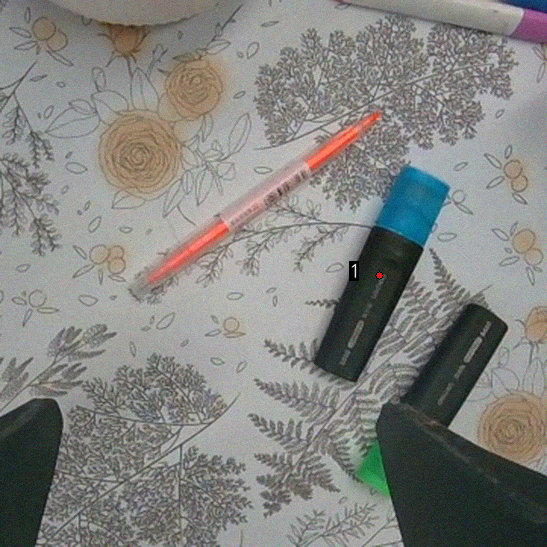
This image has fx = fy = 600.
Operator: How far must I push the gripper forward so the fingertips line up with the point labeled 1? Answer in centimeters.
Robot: Around 12.4cm.
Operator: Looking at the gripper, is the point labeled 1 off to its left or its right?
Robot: Right.
